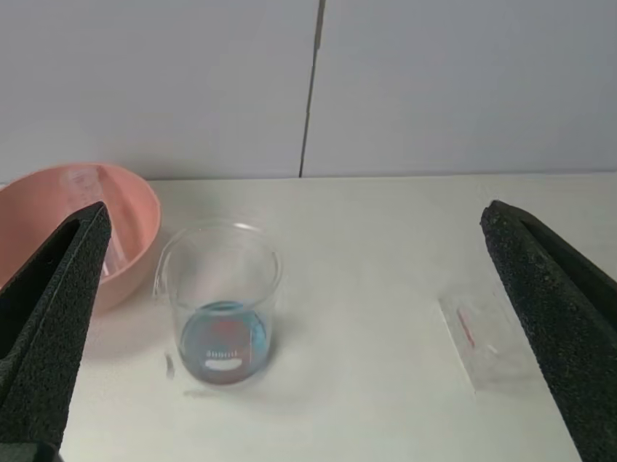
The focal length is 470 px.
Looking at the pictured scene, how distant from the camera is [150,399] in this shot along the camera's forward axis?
0.347 metres

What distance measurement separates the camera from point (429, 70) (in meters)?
0.468

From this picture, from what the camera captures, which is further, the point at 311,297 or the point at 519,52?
the point at 519,52

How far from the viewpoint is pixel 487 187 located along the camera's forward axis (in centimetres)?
56.2

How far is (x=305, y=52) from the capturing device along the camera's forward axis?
0.432 metres

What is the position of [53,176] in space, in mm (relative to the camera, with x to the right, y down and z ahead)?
(-228, -49, 398)

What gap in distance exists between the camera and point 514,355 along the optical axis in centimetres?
40.2

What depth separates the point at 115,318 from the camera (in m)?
0.392

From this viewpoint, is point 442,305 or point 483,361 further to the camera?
point 442,305

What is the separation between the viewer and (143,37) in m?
0.395

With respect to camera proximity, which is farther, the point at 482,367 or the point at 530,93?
the point at 530,93

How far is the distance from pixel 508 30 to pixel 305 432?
396 millimetres

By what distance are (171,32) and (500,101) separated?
1.110ft

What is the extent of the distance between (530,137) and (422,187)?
130mm

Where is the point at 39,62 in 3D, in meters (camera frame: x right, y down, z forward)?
(-0.240, -0.151, 0.394)

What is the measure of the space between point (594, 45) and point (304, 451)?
45.7cm

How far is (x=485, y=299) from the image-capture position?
441 mm

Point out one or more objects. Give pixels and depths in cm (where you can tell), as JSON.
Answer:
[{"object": "pink bowl", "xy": [18, 220], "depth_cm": 38.6}, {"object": "container", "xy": [221, 304]}]
